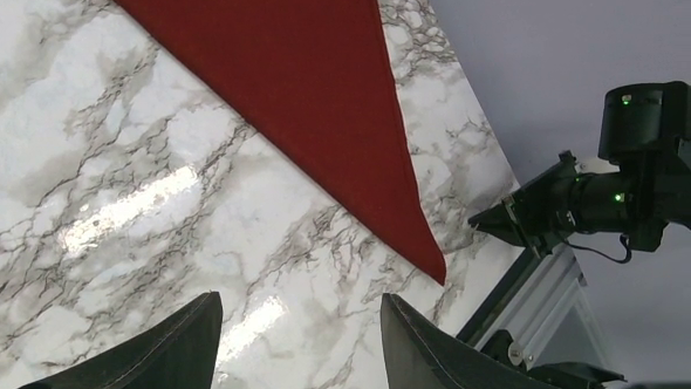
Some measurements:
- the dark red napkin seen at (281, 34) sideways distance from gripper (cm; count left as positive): 3.1
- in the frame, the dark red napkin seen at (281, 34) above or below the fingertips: above
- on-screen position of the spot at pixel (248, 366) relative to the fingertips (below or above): below
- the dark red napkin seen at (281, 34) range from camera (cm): 45.2
